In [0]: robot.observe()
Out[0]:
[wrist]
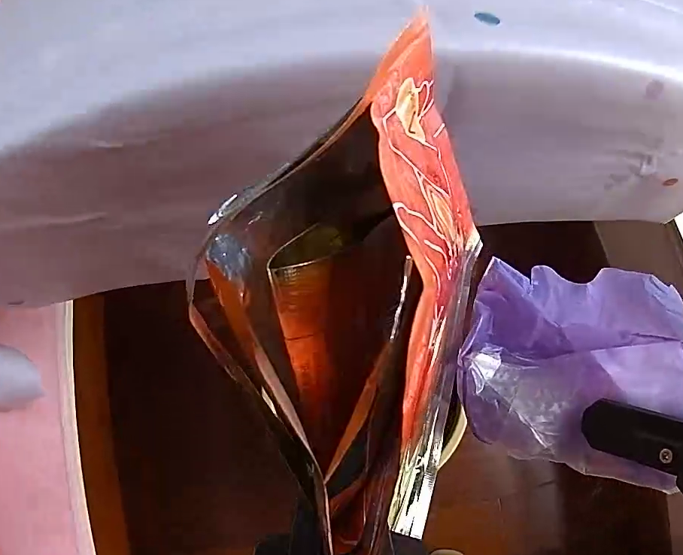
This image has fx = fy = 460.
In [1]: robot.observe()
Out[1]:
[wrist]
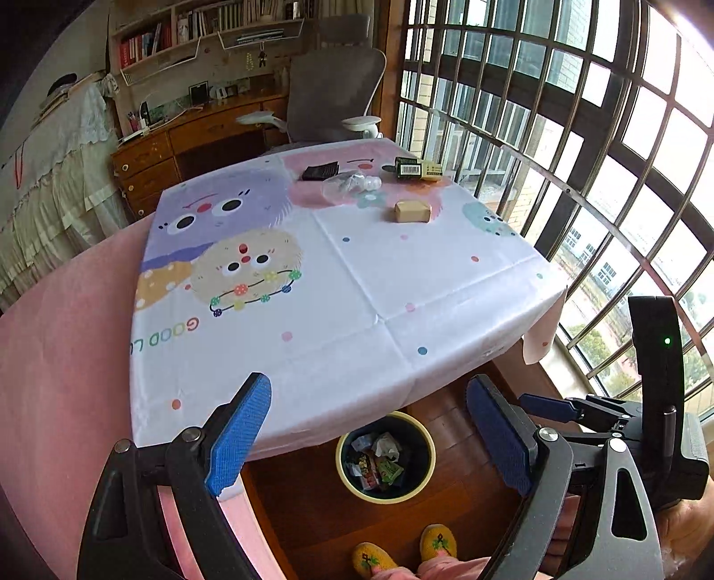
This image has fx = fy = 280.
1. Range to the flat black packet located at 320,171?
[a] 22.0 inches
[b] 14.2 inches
[a] 22.0 inches
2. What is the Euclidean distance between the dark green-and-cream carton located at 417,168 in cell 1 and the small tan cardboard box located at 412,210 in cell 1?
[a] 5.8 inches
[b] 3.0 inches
[a] 5.8 inches
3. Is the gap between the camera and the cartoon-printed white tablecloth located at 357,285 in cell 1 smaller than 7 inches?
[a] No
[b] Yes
[a] No
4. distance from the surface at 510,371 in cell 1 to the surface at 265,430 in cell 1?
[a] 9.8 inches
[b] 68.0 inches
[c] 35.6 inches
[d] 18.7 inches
[c] 35.6 inches
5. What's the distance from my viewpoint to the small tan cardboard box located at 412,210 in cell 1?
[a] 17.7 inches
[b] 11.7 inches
[a] 17.7 inches
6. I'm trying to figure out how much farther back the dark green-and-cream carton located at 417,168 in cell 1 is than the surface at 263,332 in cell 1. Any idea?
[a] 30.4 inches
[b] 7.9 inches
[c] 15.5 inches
[b] 7.9 inches
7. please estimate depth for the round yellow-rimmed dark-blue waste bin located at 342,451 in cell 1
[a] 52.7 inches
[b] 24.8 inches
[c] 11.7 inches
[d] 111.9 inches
[b] 24.8 inches
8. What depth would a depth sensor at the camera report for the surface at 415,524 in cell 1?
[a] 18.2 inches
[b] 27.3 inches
[b] 27.3 inches
